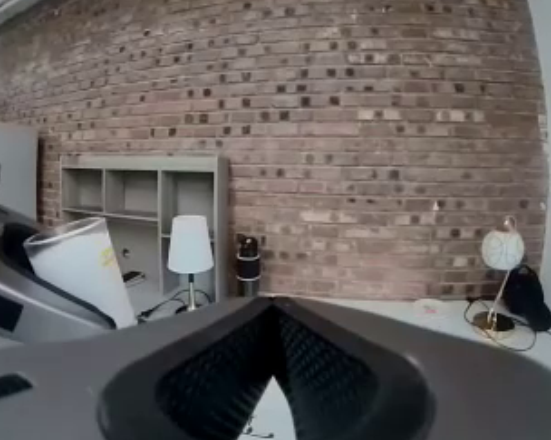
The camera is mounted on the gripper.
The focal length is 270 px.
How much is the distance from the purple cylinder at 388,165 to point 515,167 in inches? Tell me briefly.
I'd need a view that shows the purple cylinder, and this one doesn't.
